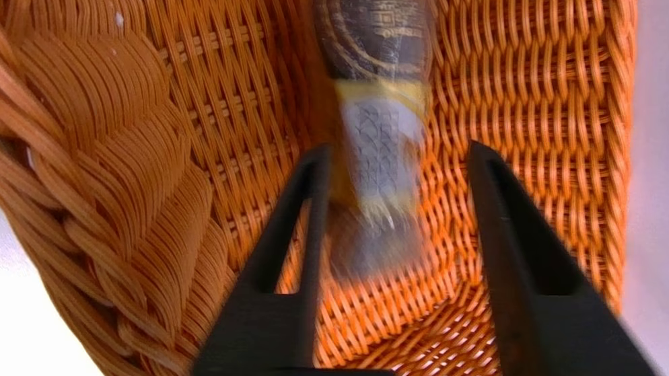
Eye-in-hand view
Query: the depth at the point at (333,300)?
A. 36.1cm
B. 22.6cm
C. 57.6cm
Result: B
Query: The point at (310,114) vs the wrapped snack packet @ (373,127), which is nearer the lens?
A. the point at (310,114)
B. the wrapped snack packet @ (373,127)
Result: B
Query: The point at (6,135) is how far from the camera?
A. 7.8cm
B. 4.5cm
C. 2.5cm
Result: A
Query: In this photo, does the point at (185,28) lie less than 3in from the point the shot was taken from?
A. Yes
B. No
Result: B
